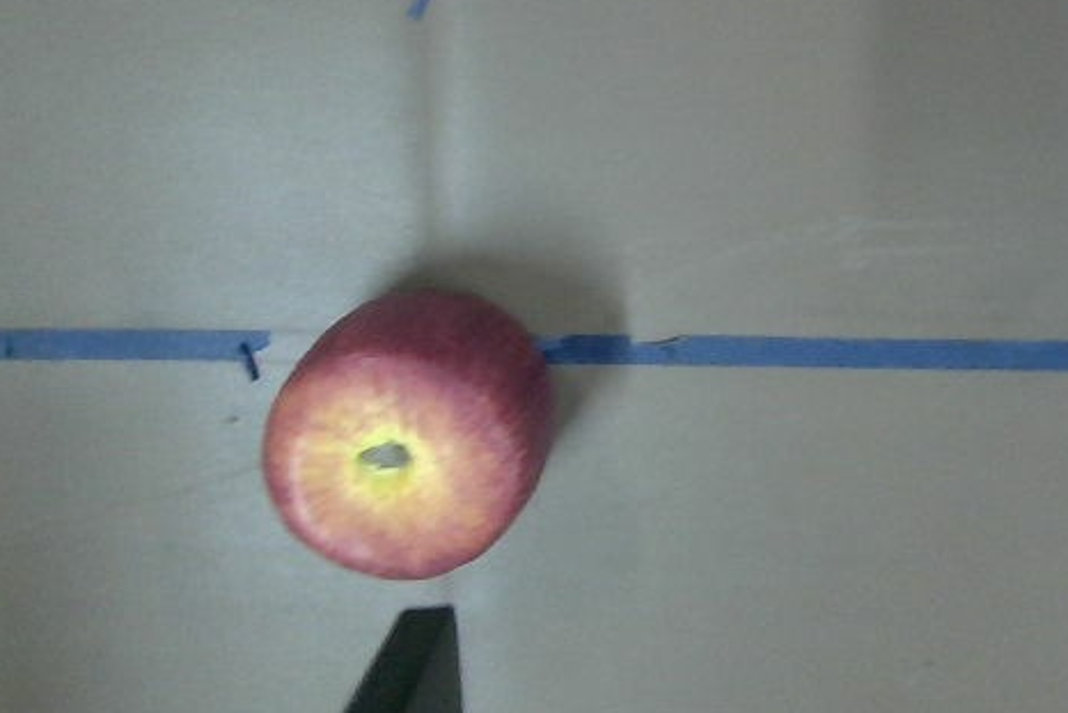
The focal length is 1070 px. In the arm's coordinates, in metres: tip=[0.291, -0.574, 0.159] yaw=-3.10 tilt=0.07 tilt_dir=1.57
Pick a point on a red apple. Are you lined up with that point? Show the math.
Red apple: at (409, 422)
Spot straight below the gripper: (738, 333)
Gap right in the image ≈ -0.085 m
Gap up in the image ≈ -0.004 m
Image right, in the arm's axes = (cos(yaw), sin(yaw)) = (cos(-3.10), sin(-3.10)) = (-0.999, -0.042)
Image up, in the arm's axes = (-sin(yaw), cos(yaw)) = (0.042, -0.999)
Move = gap right * image right + gap up * image up = -0.085 * (-0.999, -0.042) + (-0.004) * (0.042, -0.999) = (0.085, 0.008) m
New position = tip + move = (0.291, -0.574) + (0.085, 0.008) = (0.376, -0.566) m
Length of the move = sqrt(0.085^2 + 0.008^2) = 0.085 m
Lined up (within 0.02 m)? 0.085 >= 0.02, so no
